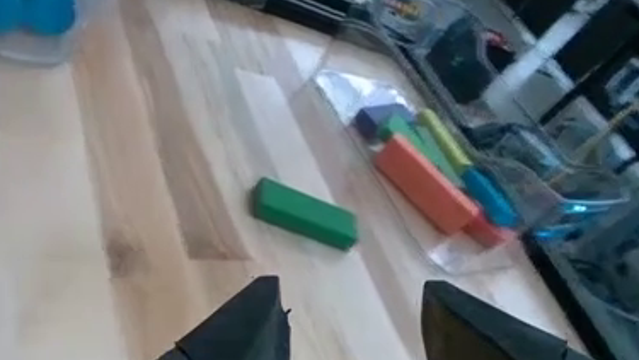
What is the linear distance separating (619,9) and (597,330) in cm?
320.4

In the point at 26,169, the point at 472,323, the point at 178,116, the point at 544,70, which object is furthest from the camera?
the point at 544,70

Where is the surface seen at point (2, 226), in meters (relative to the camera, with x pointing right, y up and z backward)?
(-0.140, -0.020, -0.238)

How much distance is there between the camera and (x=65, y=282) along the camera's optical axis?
0.782 ft

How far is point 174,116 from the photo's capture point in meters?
0.360

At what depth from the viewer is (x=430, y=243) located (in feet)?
1.450

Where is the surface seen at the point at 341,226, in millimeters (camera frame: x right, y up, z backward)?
(14, -30, -361)

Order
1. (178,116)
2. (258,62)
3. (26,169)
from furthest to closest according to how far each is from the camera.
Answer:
1. (258,62)
2. (178,116)
3. (26,169)

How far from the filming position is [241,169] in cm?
36.4

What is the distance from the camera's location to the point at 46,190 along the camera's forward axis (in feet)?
0.865

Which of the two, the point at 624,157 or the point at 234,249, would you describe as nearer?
the point at 234,249

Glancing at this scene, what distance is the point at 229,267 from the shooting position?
0.301m

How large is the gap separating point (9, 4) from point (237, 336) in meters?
0.299

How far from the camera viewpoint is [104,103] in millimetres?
329

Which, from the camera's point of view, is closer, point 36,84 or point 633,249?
point 36,84

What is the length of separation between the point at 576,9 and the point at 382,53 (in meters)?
3.514

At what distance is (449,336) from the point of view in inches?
3.44

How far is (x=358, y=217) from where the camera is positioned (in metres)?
0.406

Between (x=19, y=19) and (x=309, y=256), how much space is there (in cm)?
21.8

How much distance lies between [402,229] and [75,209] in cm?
24.8

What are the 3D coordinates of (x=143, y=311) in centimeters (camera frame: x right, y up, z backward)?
(-8.1, -6.1, -25.1)

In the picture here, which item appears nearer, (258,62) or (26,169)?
(26,169)

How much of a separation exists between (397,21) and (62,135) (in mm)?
403
